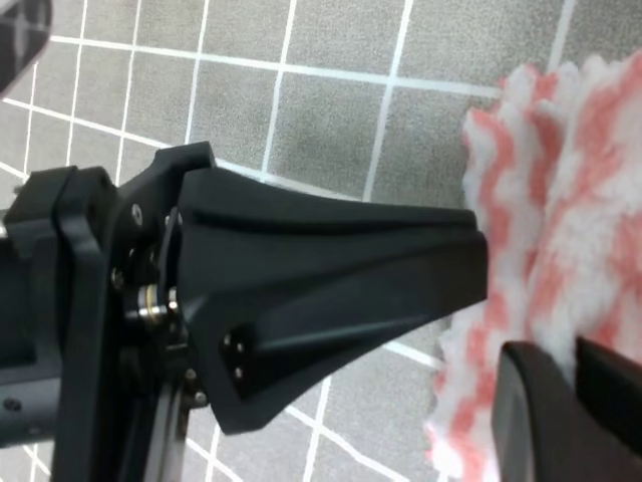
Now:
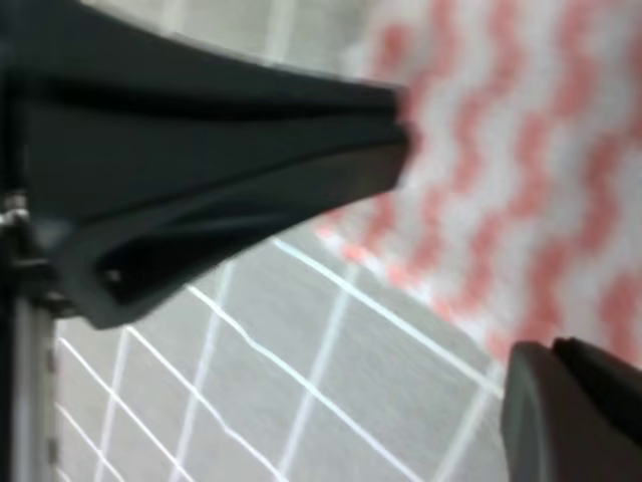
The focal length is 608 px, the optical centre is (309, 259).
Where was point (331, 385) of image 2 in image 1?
out of view
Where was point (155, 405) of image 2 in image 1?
out of view
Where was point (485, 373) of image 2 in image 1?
out of view
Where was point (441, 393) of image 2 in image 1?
out of view
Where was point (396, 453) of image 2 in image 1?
out of view
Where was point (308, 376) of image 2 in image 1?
out of view
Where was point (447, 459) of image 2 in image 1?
out of view
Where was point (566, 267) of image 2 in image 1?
out of view
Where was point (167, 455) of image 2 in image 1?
out of view
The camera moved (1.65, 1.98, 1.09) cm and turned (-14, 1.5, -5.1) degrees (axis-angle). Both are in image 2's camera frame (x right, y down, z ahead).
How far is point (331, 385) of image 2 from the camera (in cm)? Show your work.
In image 1: out of view, so can't triangulate
Estimated depth ≈ 19.3 cm
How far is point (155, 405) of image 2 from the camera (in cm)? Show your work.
In image 1: out of view, so can't triangulate
Estimated depth ≈ 26.2 cm
